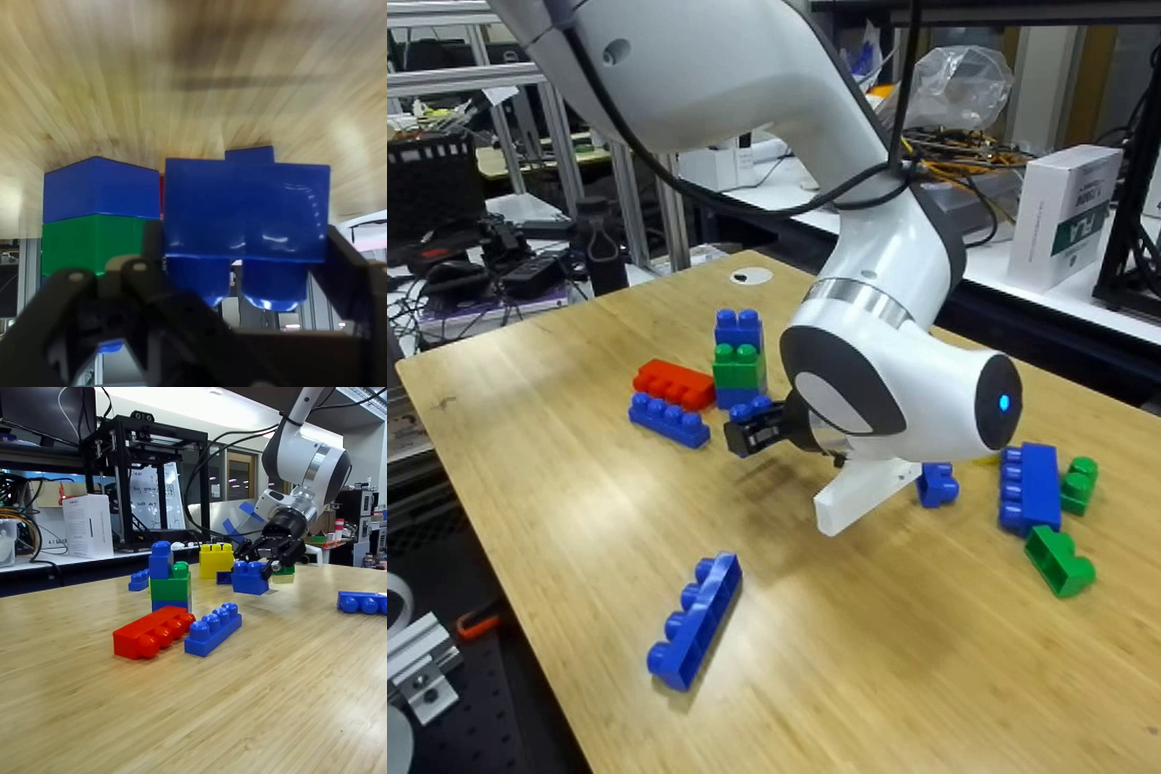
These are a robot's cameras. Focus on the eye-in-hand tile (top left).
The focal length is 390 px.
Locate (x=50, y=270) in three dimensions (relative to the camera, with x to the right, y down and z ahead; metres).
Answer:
(-0.098, 0.053, 0.265)

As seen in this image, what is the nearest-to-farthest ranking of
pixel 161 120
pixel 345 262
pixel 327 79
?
pixel 345 262 → pixel 327 79 → pixel 161 120

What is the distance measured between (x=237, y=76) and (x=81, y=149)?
0.119 m

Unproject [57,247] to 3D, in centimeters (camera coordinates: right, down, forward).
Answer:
(-9.2, 3.7, 26.3)

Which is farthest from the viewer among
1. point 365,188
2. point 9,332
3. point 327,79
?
point 365,188

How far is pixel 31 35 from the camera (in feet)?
0.393

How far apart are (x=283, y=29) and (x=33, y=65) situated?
0.086m

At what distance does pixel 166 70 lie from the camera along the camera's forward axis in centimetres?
14.7

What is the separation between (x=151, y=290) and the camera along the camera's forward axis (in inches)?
4.15

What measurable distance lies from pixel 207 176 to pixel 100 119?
0.076 meters

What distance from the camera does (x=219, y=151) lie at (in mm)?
254

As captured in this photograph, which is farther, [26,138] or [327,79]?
[26,138]

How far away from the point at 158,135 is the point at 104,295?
12.3 centimetres

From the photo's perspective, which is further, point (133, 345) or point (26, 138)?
point (26, 138)

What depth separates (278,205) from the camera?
5.68 inches

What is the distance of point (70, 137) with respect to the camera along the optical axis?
0.703 ft

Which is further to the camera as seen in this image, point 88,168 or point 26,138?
point 88,168

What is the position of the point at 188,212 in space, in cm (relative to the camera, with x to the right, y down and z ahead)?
(-0.2, 0.7, 14.2)

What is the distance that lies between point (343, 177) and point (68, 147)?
0.777ft

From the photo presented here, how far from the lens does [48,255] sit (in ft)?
0.879

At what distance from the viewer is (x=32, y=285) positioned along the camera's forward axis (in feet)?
2.941

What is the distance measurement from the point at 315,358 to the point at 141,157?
190 millimetres

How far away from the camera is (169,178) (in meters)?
0.143
